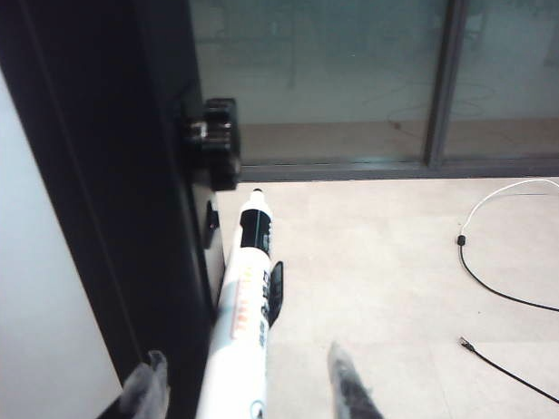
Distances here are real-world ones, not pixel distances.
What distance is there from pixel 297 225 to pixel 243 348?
1460 millimetres

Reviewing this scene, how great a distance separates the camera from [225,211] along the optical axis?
1631 mm

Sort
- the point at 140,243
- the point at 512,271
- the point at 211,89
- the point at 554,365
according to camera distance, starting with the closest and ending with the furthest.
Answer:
the point at 140,243
the point at 554,365
the point at 512,271
the point at 211,89

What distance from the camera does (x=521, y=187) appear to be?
5.745 ft

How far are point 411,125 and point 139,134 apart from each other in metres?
1.79

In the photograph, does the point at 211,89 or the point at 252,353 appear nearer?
the point at 252,353

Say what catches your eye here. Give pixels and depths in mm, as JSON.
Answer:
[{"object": "pen", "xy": [243, 299], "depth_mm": 116}, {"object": "black knob", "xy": [212, 142], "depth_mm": 93}]

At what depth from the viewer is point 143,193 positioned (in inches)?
3.49

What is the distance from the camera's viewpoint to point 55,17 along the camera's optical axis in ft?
0.23

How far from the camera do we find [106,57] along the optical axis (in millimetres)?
73

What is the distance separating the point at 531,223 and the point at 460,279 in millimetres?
467

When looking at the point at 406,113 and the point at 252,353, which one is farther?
the point at 406,113

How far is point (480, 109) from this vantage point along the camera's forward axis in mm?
1672

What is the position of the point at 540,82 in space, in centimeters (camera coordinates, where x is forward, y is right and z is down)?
(160.4, 102.4, -50.0)

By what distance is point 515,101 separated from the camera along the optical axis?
1.65 meters

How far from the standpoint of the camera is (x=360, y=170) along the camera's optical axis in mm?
1807

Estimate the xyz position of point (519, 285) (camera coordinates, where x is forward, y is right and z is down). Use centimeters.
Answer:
(126.9, 74.2, 23.4)

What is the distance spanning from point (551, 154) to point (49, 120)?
210.2 centimetres
